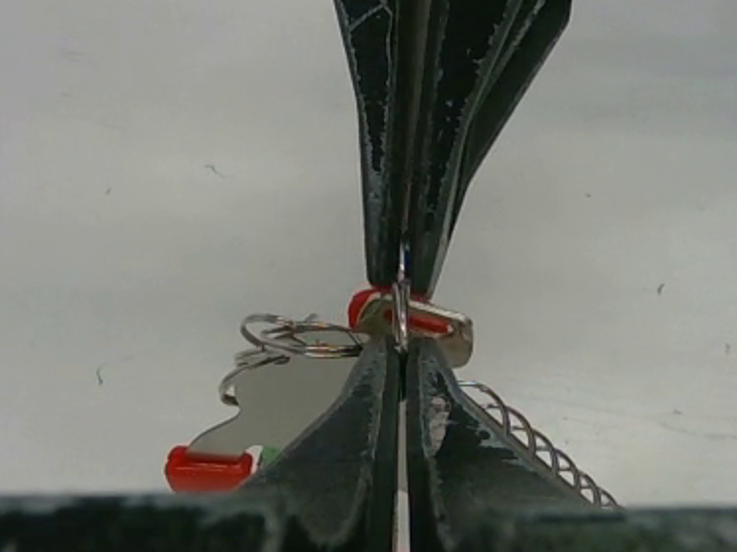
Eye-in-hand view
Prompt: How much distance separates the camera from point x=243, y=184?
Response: 0.42 m

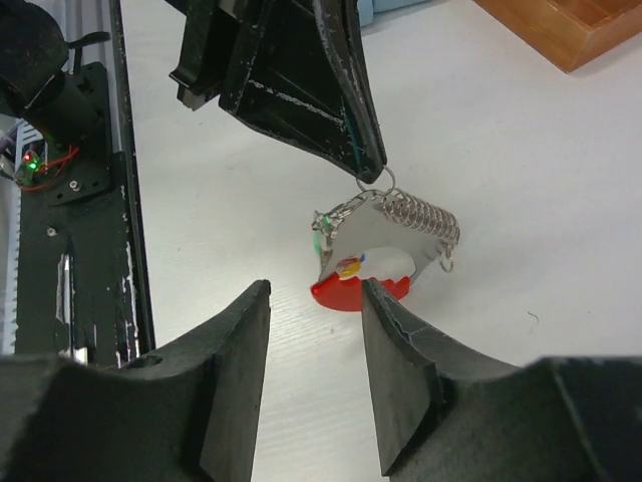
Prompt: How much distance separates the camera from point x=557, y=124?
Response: 0.37 m

